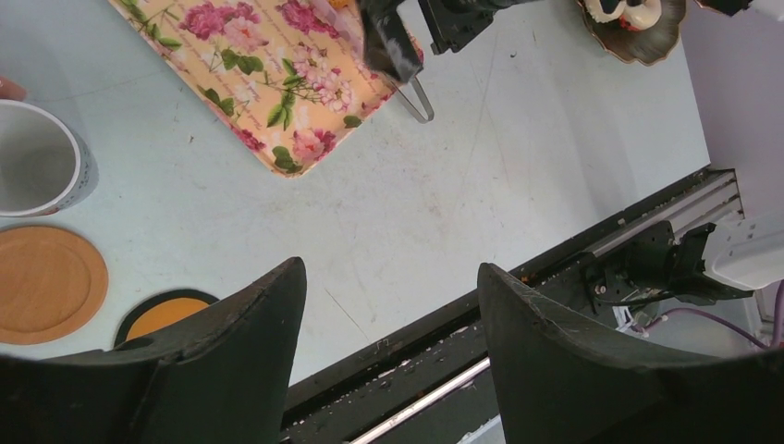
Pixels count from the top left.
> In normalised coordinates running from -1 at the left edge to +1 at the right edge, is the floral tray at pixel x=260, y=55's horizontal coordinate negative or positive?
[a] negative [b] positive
[a] negative
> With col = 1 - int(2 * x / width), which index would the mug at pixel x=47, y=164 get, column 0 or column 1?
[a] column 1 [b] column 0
[a] column 1
